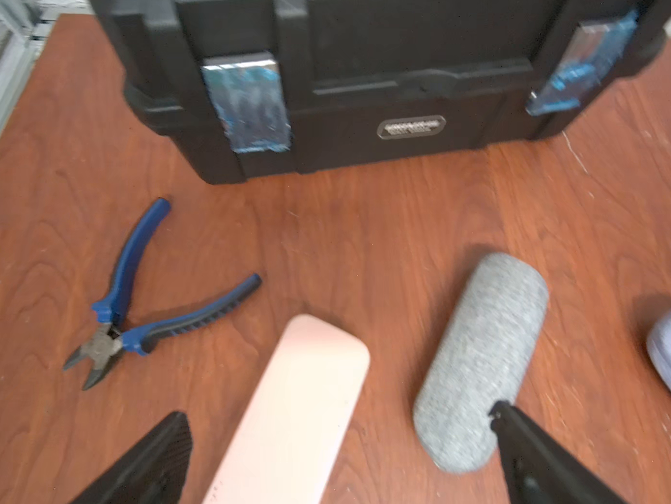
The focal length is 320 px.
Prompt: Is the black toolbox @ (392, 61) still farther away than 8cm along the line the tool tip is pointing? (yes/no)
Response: Yes

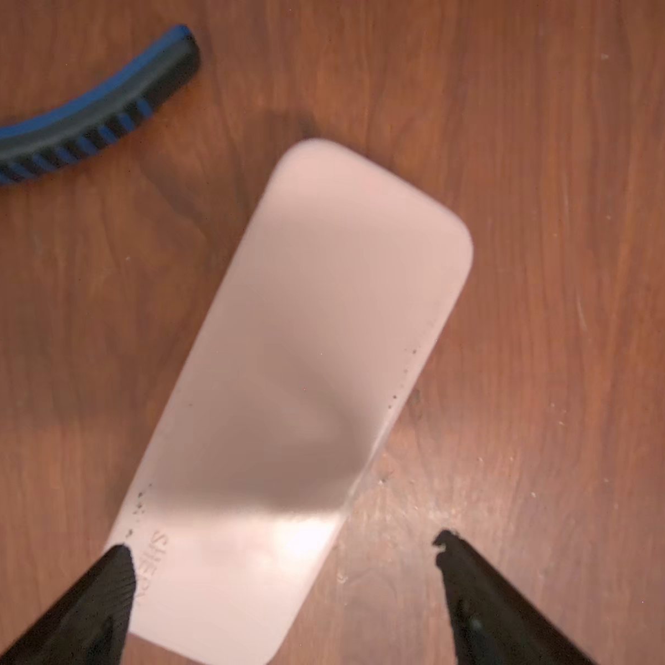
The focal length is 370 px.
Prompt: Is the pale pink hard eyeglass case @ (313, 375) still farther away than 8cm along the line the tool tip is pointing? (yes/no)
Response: No

